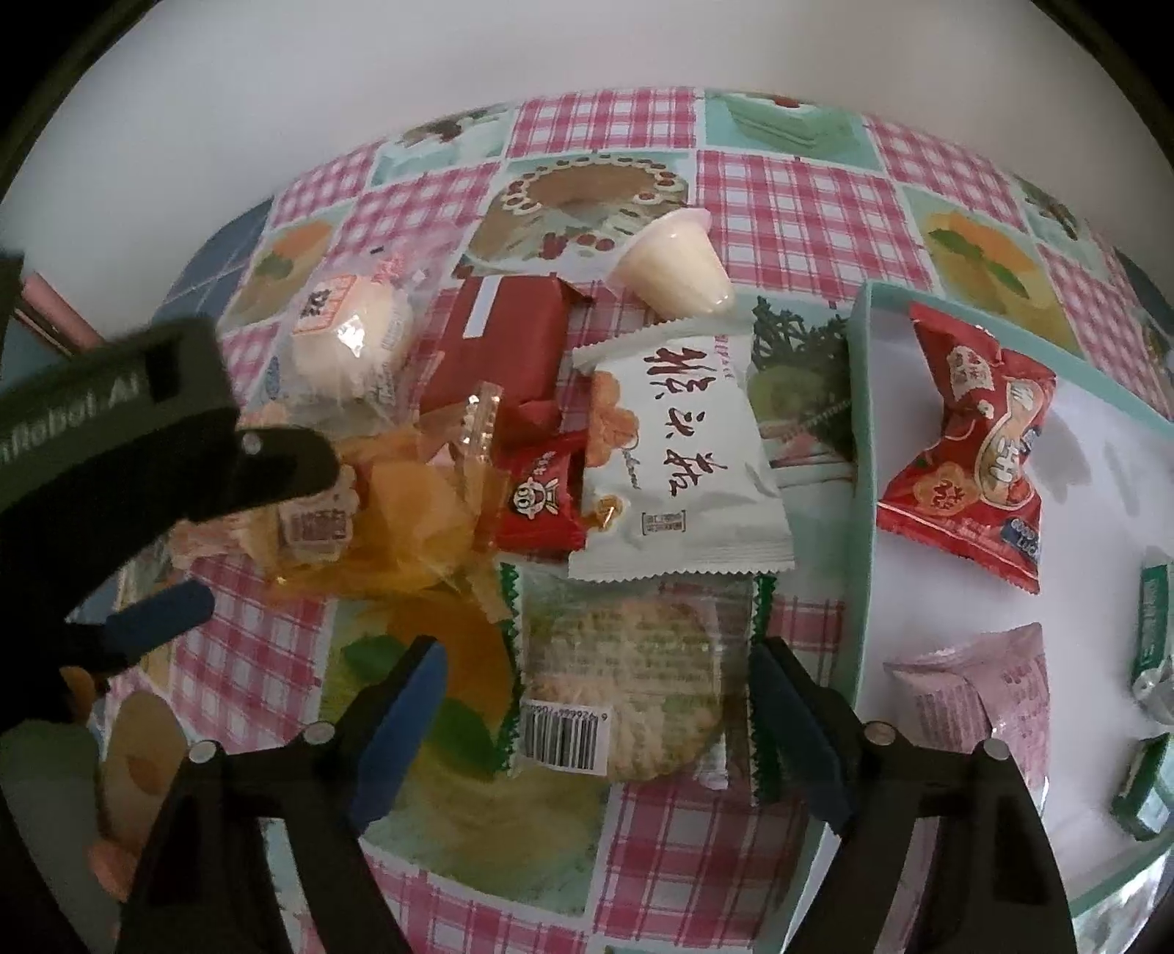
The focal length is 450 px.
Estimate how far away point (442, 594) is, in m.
0.145
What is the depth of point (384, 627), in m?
0.146
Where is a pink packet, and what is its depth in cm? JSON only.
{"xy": [960, 713], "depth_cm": 7.2}
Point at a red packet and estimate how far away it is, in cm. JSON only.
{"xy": [540, 518], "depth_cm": 13.3}
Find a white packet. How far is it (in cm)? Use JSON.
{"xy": [687, 492], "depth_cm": 12.6}
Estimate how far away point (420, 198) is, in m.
0.228
